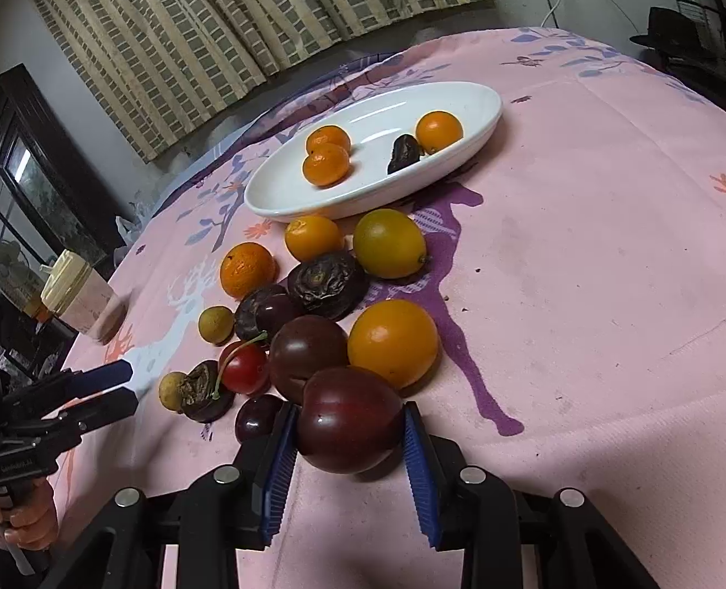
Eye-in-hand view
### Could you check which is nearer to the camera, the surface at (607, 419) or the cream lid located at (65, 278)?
surface at (607, 419)

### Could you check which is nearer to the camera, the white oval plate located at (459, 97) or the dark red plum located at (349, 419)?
dark red plum

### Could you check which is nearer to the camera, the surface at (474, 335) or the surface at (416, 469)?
surface at (416, 469)

